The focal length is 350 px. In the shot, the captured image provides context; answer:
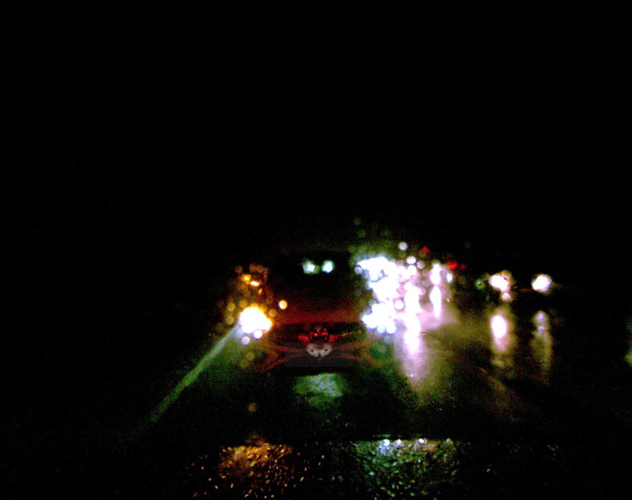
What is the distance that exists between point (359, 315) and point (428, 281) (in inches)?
673

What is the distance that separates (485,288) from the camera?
11.2 m

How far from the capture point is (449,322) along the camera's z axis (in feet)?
24.1

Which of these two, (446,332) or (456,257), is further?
(456,257)

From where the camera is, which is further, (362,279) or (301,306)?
(362,279)

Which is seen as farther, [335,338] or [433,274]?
[433,274]

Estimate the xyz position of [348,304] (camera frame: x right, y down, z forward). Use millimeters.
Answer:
(401, 686, 4404)

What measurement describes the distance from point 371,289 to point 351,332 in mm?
918

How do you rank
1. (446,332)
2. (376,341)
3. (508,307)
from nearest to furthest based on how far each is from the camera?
(376,341) → (446,332) → (508,307)

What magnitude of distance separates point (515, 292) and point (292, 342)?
901 centimetres

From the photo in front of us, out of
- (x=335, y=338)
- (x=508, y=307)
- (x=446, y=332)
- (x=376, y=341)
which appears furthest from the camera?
(x=508, y=307)

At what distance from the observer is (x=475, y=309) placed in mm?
10339

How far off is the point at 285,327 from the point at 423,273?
17.7 meters

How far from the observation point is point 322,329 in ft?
12.4

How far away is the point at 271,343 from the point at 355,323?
3.15ft

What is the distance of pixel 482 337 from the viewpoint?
642 centimetres

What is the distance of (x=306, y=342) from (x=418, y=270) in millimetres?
17611

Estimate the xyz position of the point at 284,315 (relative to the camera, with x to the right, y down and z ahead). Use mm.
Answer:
(-357, 760, 4100)

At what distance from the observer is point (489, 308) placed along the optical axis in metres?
10.6

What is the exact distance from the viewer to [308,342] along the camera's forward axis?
376 cm

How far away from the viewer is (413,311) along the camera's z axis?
7991 mm

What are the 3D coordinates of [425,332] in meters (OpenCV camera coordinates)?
(2.23, 1.68, 7.06)

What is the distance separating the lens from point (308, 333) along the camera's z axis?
3.74 m
